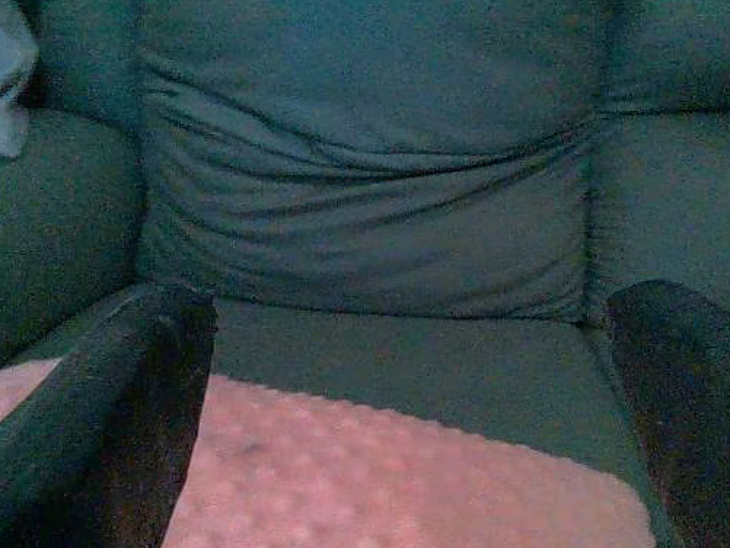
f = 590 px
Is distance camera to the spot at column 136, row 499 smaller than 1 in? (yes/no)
no

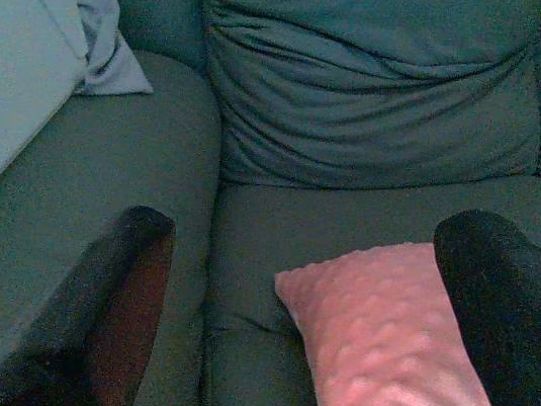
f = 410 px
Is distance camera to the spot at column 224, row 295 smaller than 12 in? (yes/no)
no

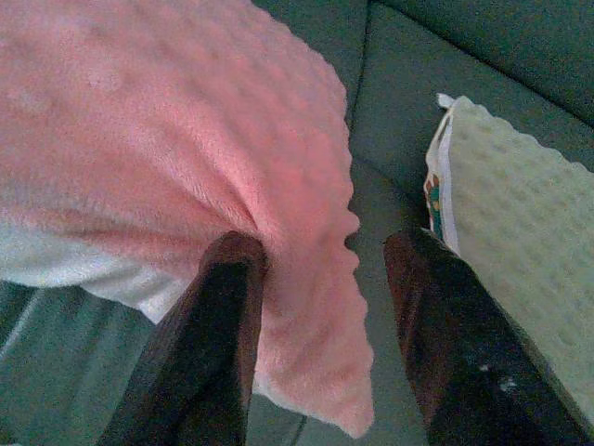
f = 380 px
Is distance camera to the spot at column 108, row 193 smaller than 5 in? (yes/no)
yes

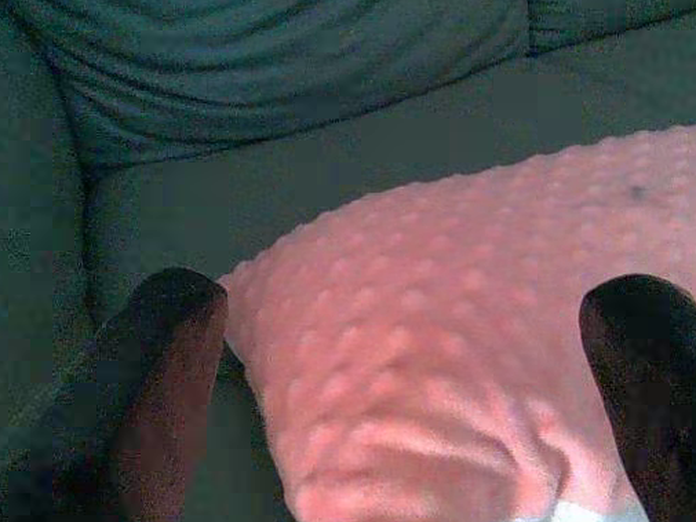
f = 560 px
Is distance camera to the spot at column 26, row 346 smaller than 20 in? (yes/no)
yes

